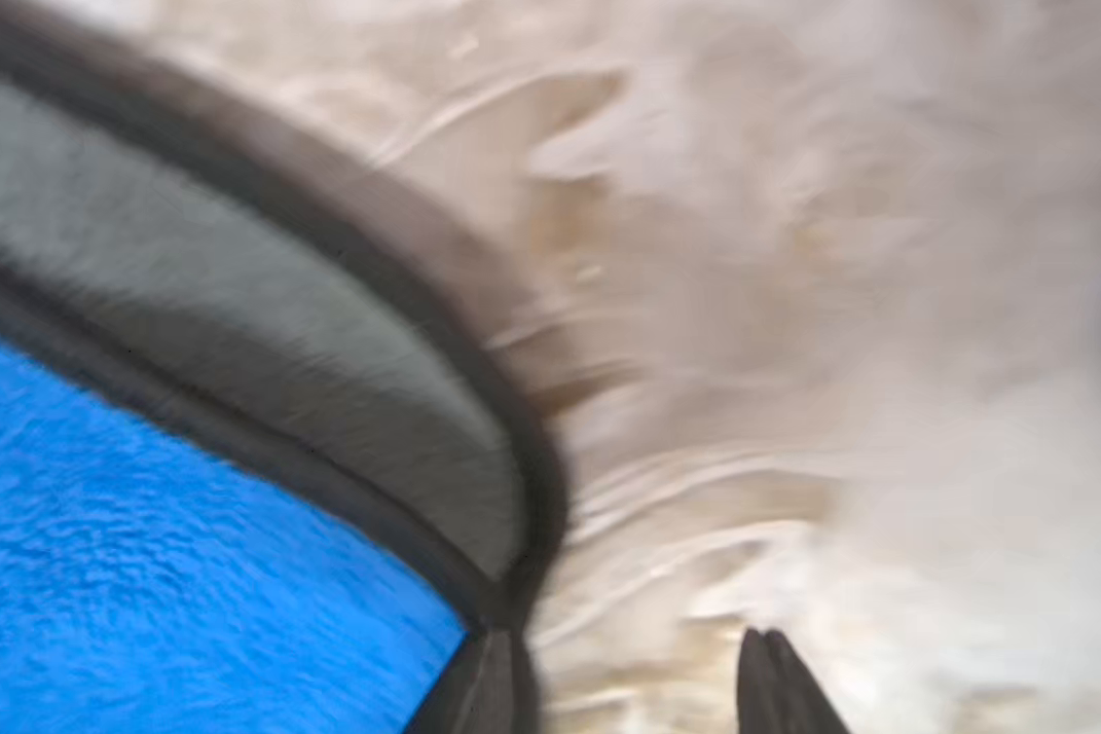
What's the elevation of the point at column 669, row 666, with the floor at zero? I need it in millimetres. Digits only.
0

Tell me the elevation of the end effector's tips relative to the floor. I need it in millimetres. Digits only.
41

